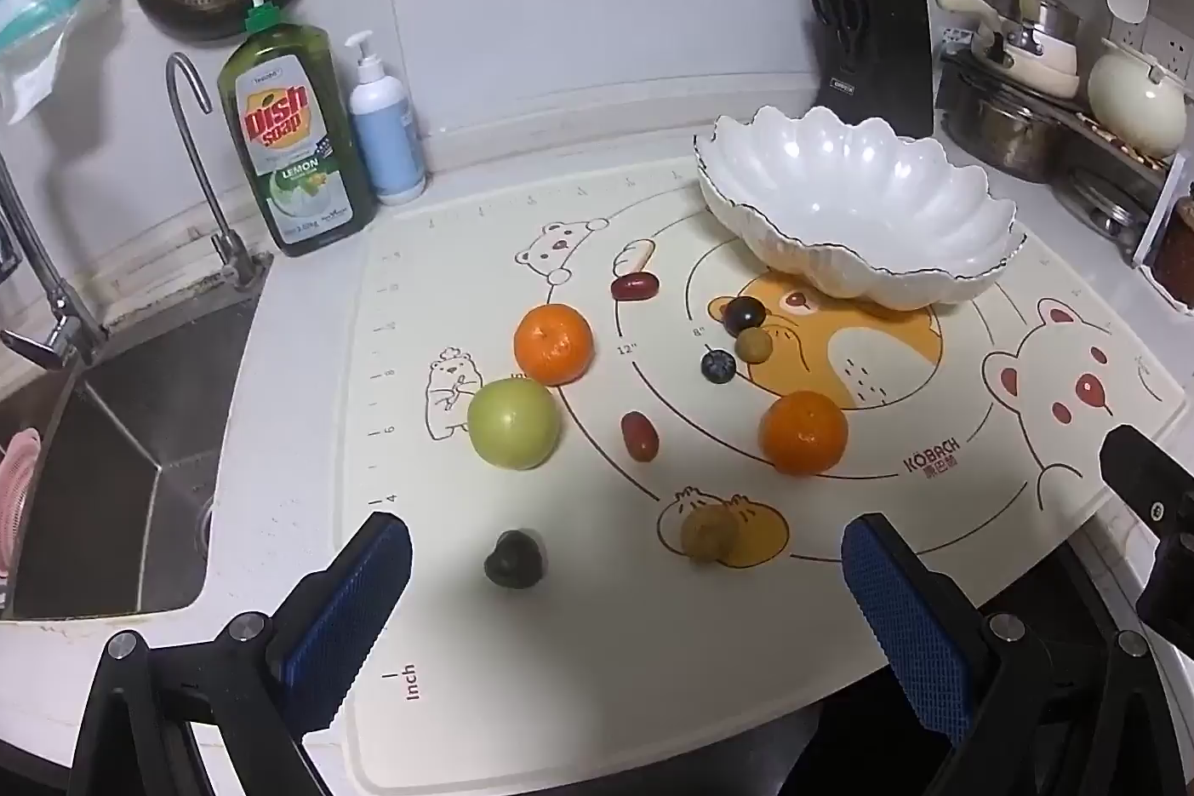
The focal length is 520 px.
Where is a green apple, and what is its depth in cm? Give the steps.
Position in the image: (511, 417)
Edge pixels: (467, 423), (559, 423)
Size in the image = 559 − 467 = 92 px
Real size ≈ 4.7 cm
Distance from the camera = focal length × real size ÷ size in the image = 520 × 4.7 ÷ 92 = 26.6 cm
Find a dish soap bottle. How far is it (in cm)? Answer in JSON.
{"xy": [280, 90], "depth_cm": 33.2}
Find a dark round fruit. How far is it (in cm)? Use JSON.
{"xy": [719, 367], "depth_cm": 31.1}
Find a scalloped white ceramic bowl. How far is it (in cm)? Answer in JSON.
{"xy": [871, 213], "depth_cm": 44.8}
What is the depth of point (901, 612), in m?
0.077
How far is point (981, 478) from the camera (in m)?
0.259
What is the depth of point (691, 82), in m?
0.581
